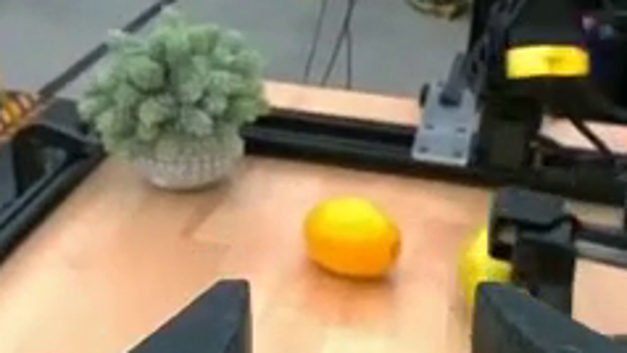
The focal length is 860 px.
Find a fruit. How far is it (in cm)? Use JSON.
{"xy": [349, 227], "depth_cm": 63.2}
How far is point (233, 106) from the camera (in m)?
0.70
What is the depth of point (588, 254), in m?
0.43
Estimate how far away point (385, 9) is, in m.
3.97
